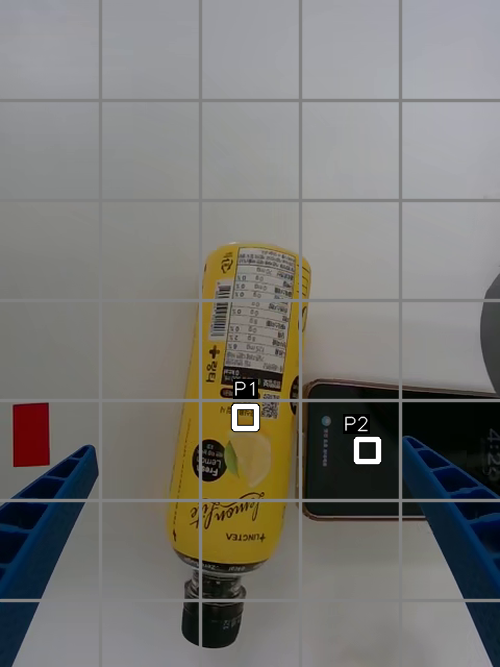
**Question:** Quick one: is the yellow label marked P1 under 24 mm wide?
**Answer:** no

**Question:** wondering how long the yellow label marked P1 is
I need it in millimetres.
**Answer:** 159 mm

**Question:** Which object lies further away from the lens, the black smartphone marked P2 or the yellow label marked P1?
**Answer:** the black smartphone

